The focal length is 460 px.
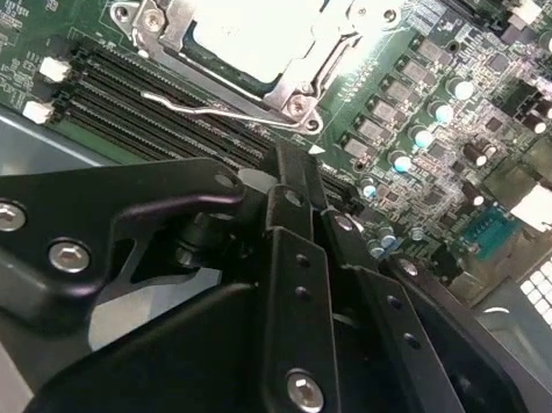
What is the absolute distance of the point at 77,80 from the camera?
18.6 cm

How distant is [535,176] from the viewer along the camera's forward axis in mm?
211

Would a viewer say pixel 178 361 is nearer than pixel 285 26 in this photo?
Yes

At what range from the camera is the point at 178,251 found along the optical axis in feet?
0.352

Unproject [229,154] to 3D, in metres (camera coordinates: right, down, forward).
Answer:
(-0.022, -0.025, 0.216)

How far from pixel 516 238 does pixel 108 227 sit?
0.705 ft

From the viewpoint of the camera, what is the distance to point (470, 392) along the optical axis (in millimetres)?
98

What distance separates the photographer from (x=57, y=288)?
64 millimetres

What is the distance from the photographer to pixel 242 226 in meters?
0.112

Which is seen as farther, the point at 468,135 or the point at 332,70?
the point at 468,135

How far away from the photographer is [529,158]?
0.223m

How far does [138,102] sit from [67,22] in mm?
43

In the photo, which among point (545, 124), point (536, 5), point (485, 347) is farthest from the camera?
point (545, 124)

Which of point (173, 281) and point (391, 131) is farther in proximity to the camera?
point (391, 131)

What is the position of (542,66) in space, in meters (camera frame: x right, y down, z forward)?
(0.119, -0.063, 0.206)

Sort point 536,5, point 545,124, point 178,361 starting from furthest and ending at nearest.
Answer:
point 545,124
point 536,5
point 178,361

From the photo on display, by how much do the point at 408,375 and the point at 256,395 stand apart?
0.091 feet

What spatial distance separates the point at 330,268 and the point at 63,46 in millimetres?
137

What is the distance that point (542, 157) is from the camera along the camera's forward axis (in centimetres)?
21.7

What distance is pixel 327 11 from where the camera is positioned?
0.182 meters

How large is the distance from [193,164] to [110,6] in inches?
4.39

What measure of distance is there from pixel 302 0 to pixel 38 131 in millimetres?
128

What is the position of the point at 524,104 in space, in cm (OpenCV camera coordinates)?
(11.1, -4.5, 20.6)
